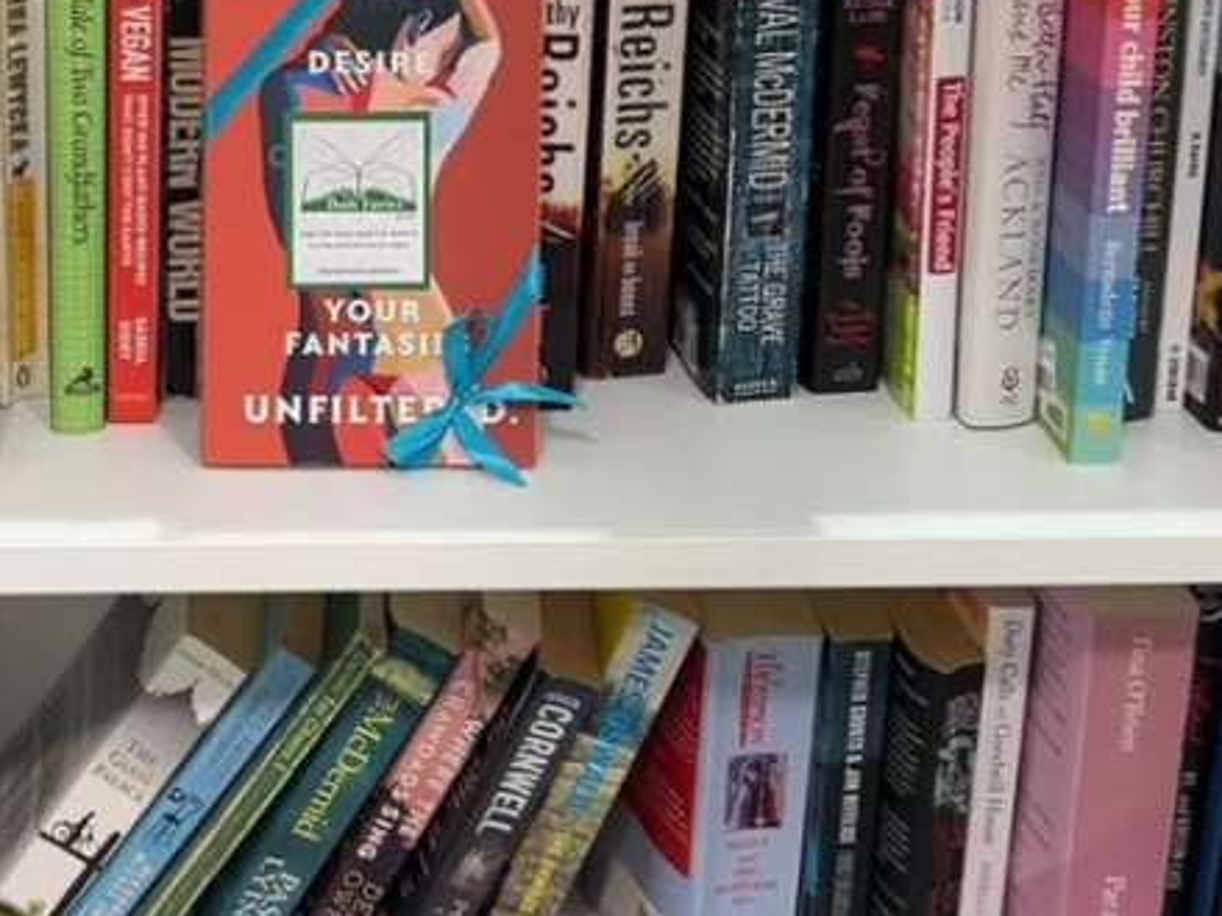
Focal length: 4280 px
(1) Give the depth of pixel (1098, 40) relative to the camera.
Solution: 1.51 m
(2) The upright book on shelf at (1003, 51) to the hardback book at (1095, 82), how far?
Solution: 0.04 m
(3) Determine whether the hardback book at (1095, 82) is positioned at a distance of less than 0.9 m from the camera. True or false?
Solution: false
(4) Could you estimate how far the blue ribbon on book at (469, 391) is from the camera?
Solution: 1.54 m
